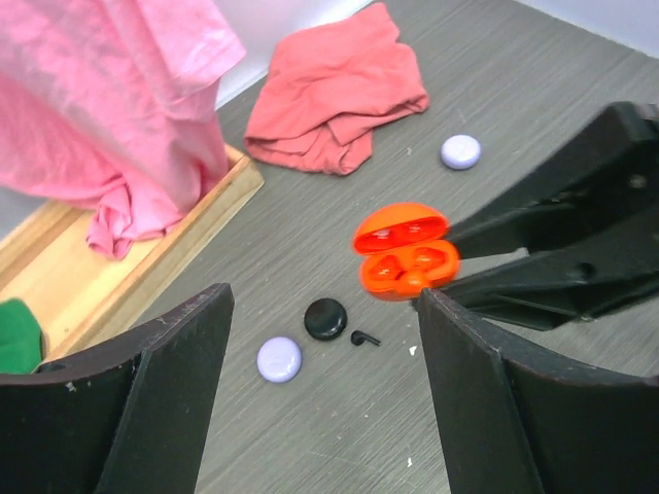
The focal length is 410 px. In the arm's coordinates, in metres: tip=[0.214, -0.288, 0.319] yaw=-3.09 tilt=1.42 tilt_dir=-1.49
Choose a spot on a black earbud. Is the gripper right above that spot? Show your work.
Black earbud: at (357, 337)
Going straight down, the gripper lands at: (384, 416)
Offset right in the picture ≈ -0.023 m
Offset up in the picture ≈ 0.080 m
Picture right, in the arm's axes = (cos(yaw), sin(yaw)) = (cos(-3.09), sin(-3.09)) = (-0.999, -0.052)
Picture up, in the arm's axes = (-sin(yaw), cos(yaw)) = (0.052, -0.999)
Move = offset right · picture right + offset up · picture up = -0.023 · (-0.999, -0.052) + 0.080 · (0.052, -0.999) = (0.027, -0.079) m
New position = tip + move = (0.214, -0.288) + (0.027, -0.079) = (0.241, -0.367) m
Length of the move = √(0.027² + (-0.079)²) = 0.083 m
Lined up (within 0.02 m)? 0.083 ≥ 0.02, so no
